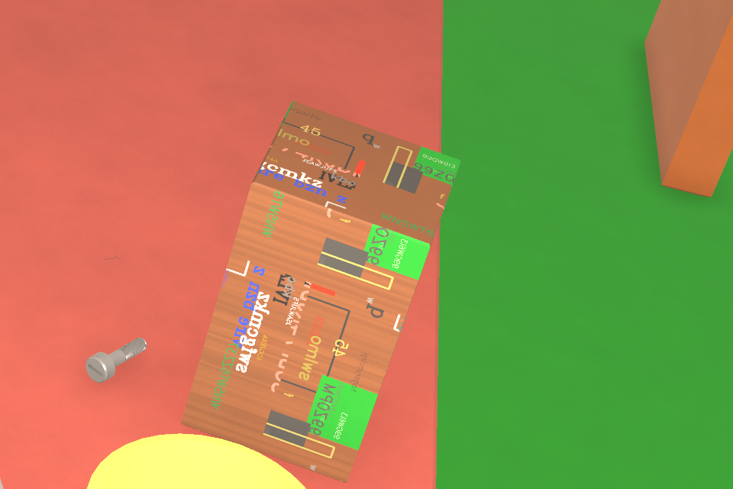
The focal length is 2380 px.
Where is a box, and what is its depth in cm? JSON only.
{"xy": [318, 289], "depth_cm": 90.2}
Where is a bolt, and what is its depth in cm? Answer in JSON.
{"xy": [108, 363], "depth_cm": 95.4}
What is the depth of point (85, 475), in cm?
91.3
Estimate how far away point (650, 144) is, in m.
2.915
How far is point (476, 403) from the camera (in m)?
2.409
